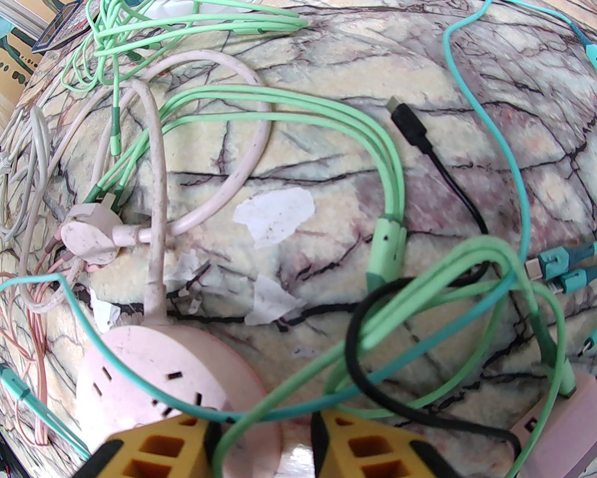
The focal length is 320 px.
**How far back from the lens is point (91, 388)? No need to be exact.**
The image puts point (91, 388) at a depth of 117mm.

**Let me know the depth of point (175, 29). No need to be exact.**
The scene depth at point (175, 29) is 194mm.

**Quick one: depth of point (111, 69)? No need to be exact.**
Point (111, 69) sits 231mm from the camera.

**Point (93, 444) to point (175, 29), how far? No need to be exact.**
Straight-line distance, point (93, 444) to point (175, 29): 282mm.

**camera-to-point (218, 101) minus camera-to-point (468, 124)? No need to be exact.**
The additional distance from the camera to point (218, 101), beyond point (468, 124), is 55mm.

